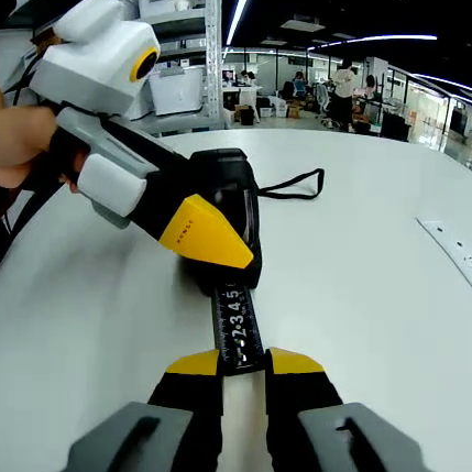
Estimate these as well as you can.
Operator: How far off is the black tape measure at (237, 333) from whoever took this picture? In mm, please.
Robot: 120 mm
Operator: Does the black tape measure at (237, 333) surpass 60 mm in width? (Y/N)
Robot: N
